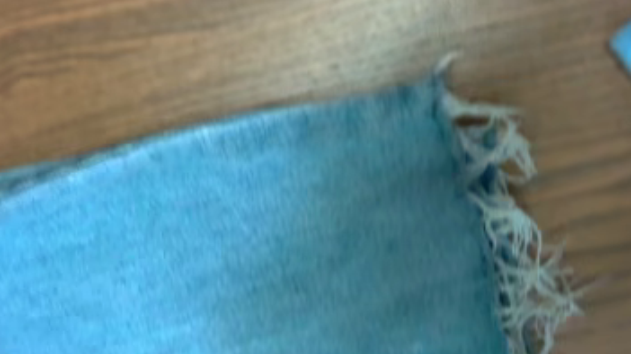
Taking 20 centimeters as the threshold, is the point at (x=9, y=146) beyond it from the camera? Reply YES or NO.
YES.
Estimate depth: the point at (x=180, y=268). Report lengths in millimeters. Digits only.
245
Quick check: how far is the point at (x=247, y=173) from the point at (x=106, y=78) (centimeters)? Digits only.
7.1
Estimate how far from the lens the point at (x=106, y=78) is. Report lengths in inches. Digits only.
9.4
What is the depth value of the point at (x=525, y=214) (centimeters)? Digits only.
21.8
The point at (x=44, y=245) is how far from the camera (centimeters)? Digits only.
25.5
